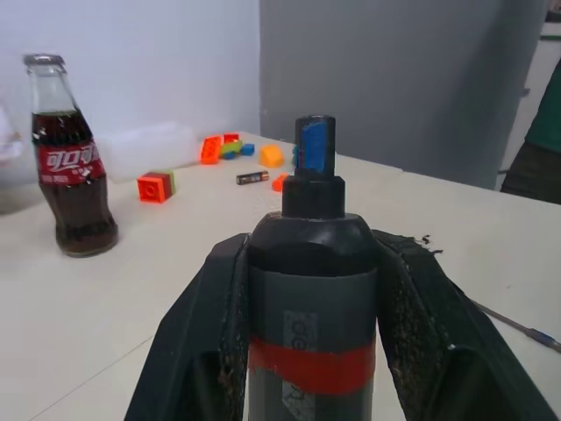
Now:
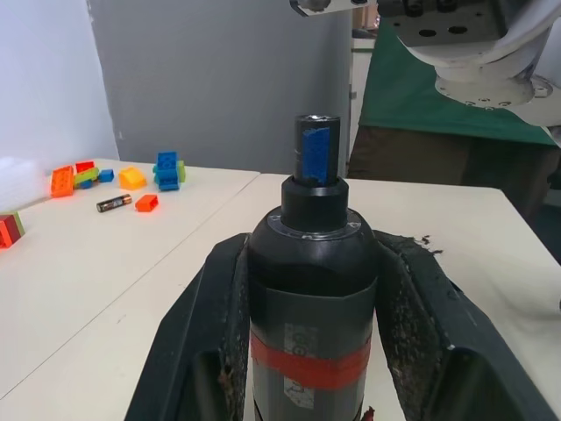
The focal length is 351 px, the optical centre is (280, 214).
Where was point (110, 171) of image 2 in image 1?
[252, 146]
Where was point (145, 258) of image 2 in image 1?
hidden
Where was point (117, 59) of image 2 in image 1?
[275, 37]
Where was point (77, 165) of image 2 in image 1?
[225, 136]
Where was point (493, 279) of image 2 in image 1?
out of view
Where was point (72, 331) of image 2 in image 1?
hidden
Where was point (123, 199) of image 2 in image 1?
[261, 175]
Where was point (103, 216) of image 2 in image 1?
[241, 188]
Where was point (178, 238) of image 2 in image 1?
hidden
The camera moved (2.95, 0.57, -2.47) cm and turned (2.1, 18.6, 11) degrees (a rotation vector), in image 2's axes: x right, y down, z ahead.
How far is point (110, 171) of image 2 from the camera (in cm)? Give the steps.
In image 1: (252, 146)
Lens distortion: small
Without the rotation = (252, 146) rotated by (-2.1, -18.6, -11) degrees = (118, 173)
Disparity in x = 118 - 110 = 8 px, too small to triangulate
Depth: about 64.1 cm
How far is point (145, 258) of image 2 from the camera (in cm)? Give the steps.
In image 1: hidden, so can't triangulate
Depth: about 37.4 cm
